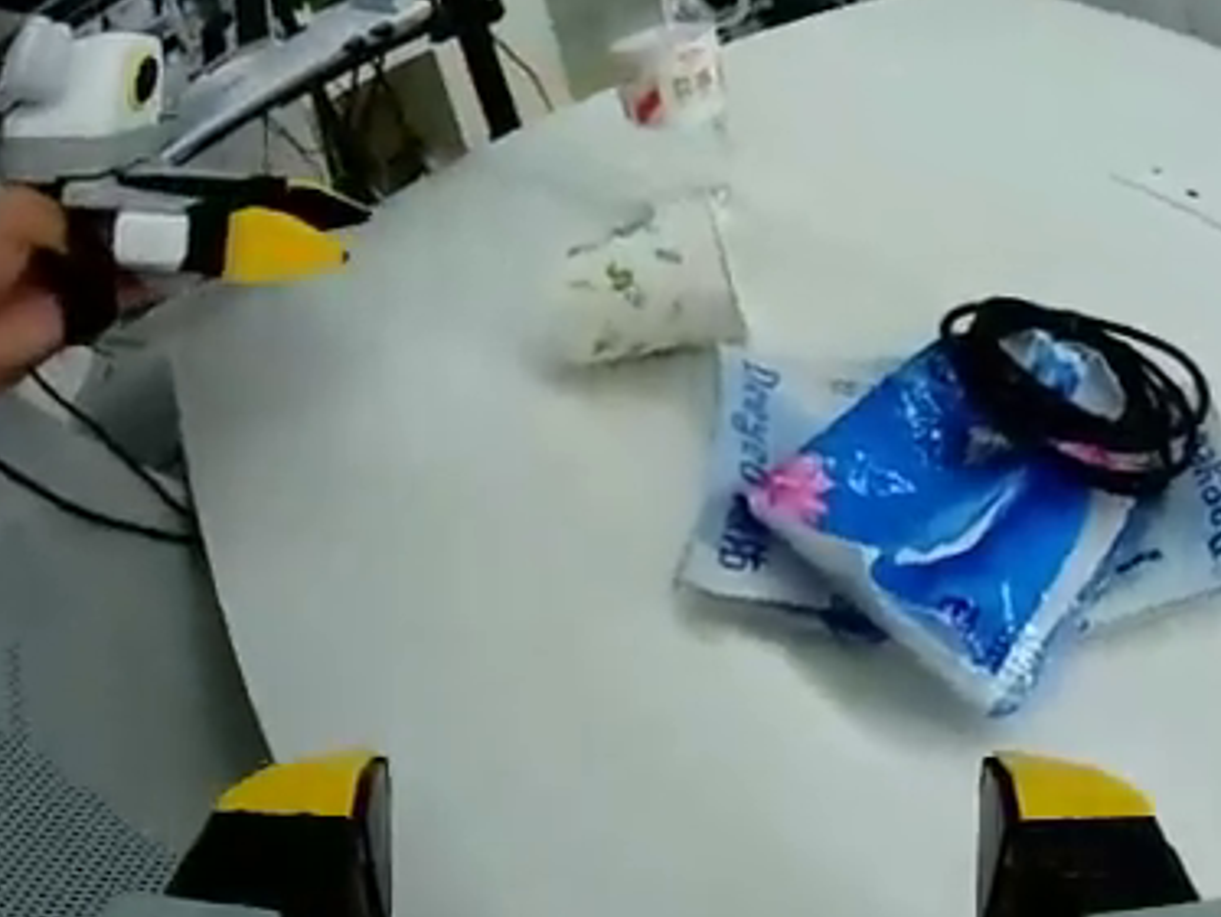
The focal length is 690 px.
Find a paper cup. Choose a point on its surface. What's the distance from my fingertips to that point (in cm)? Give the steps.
Where the fingertips would meet: pixel (725, 738), depth: about 12.8 cm
Paper cup: pixel (638, 295), depth: about 27.5 cm
Forward = object depth - fingertip depth = 27.5 - 12.8 = 14.7 cm
Right of the fingertips: about -2.3 cm
Down from the fingertips: about -12.1 cm
Total distance = sqrt(forward^2 + right^2 + down^2) = sqrt(14.7^2 + (-2.3)^2 + (-12.1)^2) = 19.2 cm
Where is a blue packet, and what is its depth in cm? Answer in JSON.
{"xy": [954, 540], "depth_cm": 18.6}
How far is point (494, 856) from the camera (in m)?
0.18
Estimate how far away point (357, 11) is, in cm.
50.1
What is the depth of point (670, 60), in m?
0.32
